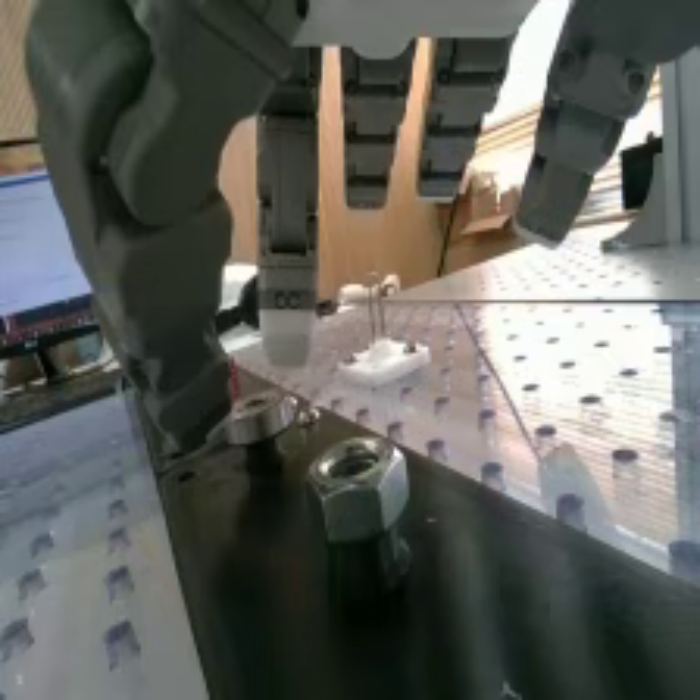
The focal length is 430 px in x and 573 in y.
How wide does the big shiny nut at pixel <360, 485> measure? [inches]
0.7
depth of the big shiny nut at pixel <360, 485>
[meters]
0.078
